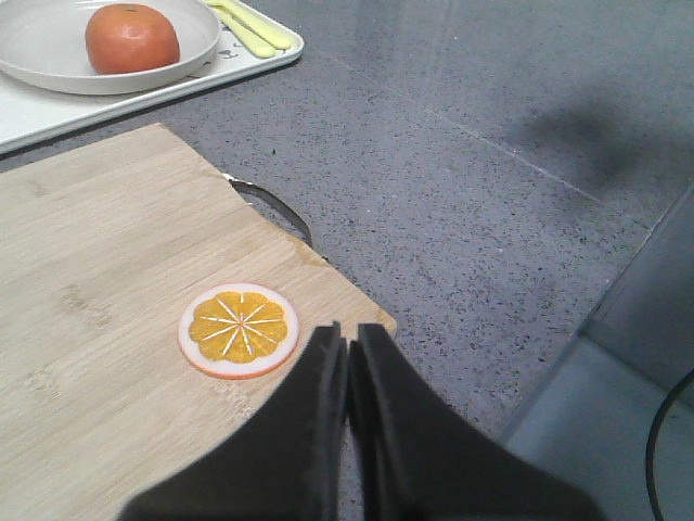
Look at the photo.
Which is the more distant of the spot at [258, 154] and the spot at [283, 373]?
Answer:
the spot at [258, 154]
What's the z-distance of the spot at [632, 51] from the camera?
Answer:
644 mm
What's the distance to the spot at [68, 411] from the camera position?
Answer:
231 mm
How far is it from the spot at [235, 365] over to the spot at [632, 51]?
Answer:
624 mm
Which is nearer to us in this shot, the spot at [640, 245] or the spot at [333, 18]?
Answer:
the spot at [640, 245]
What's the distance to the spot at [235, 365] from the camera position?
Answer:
251 mm
